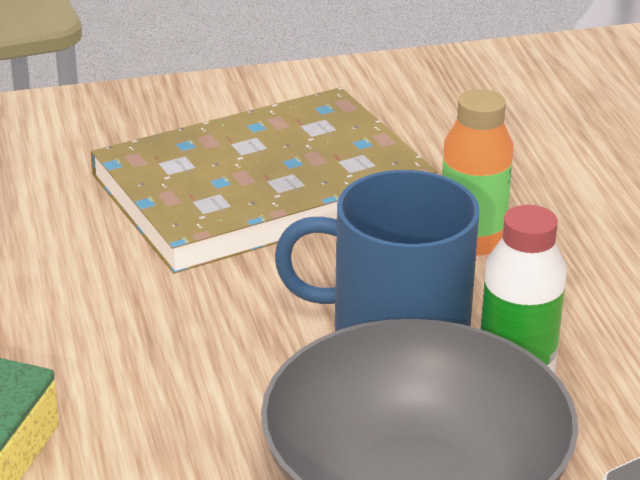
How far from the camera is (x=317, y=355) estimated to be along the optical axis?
0.93 metres

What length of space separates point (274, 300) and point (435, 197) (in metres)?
0.12

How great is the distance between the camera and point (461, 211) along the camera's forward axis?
3.281 feet

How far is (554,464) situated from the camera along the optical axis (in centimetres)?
87.6

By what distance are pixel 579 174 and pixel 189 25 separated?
227.1 cm

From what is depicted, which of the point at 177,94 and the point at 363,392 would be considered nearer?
the point at 363,392

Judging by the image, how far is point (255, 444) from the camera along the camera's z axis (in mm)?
931

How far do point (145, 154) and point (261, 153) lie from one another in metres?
0.08

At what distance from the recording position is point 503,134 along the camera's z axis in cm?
105.3

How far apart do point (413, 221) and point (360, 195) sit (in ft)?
0.14

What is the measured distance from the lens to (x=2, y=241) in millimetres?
1096

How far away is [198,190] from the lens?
3.652 feet

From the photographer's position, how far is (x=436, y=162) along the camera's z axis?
118.6 cm

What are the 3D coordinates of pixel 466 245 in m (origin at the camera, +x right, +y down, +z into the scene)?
(0.084, 0.003, 0.960)

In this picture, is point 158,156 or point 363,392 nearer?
point 363,392

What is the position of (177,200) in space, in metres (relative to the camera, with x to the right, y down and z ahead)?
(-0.094, -0.026, 1.103)

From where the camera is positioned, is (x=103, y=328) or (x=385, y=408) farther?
(x=103, y=328)
